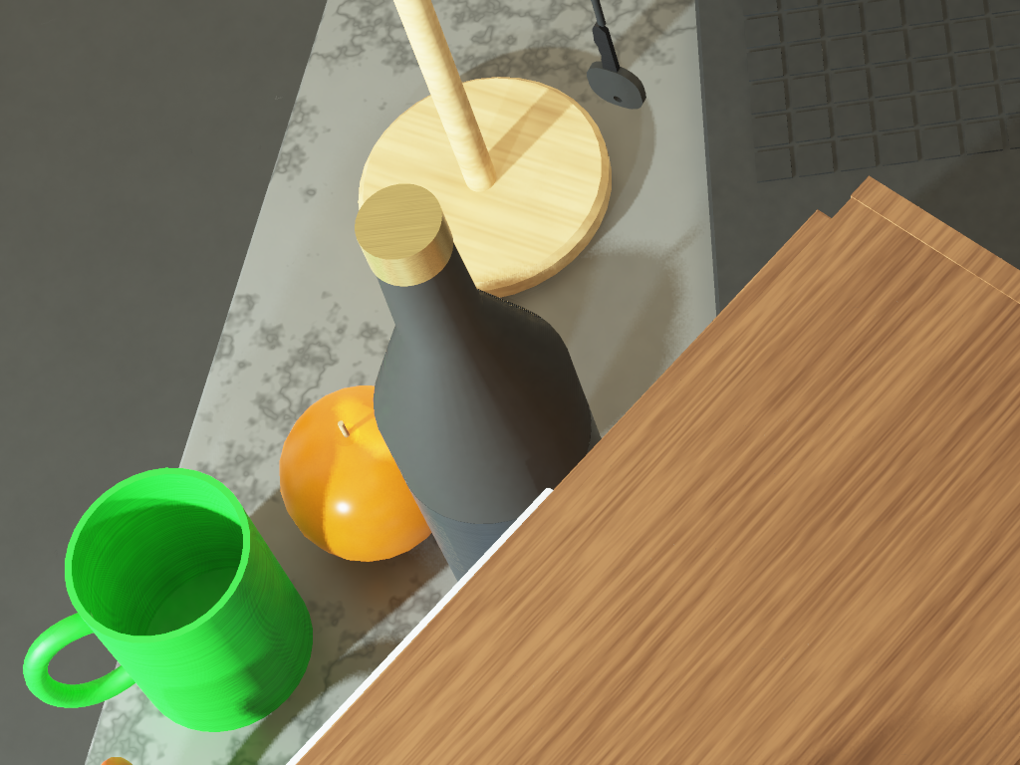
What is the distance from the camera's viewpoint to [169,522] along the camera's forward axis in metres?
1.132

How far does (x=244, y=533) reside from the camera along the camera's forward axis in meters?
1.076

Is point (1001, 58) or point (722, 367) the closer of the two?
point (722, 367)

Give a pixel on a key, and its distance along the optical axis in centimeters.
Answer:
(613,76), 109.1 centimeters

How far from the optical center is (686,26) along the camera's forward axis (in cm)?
127.4

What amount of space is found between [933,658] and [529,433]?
0.775ft

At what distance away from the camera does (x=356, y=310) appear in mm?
1233

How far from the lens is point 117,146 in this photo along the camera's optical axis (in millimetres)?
2180

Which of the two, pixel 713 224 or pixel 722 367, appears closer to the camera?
pixel 722 367

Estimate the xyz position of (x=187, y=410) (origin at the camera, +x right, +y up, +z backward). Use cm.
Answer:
(-24.8, -2.2, -203.9)

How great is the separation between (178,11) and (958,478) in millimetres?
1549

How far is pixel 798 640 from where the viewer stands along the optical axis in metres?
0.770

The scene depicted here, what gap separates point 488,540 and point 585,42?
360 millimetres

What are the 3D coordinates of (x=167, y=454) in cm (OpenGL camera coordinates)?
(-26.1, -5.5, -202.3)

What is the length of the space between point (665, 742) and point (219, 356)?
0.520m

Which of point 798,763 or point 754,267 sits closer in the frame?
point 798,763

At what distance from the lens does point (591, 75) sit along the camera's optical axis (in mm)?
1100

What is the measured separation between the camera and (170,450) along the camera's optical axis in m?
2.024
